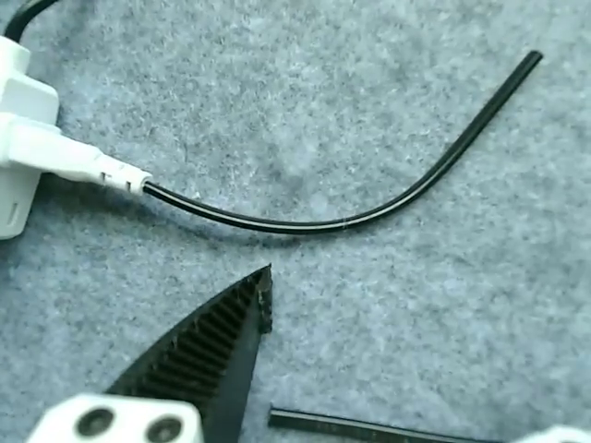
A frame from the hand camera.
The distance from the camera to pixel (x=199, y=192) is 13 centimetres.
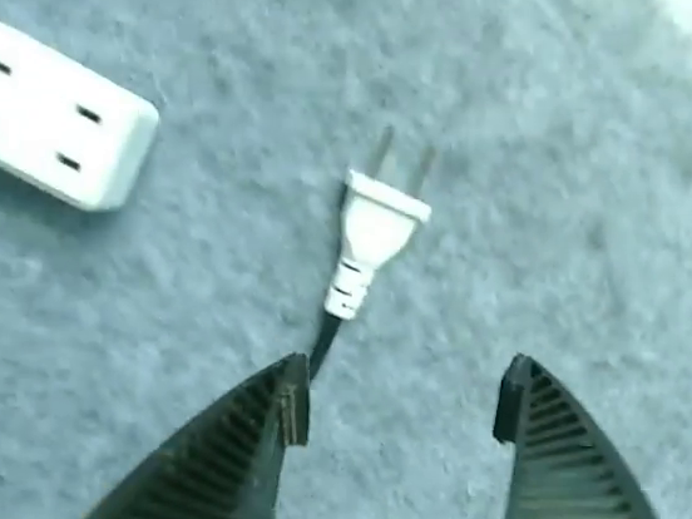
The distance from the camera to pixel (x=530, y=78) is 16 centimetres.
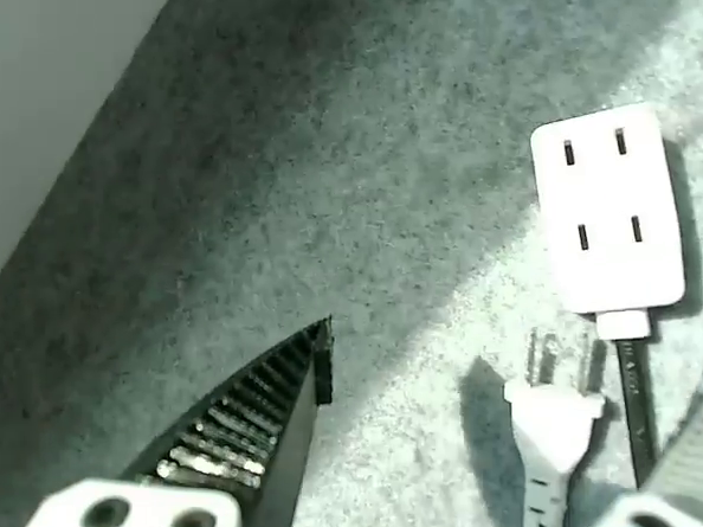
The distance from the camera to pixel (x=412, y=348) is 15 centimetres.
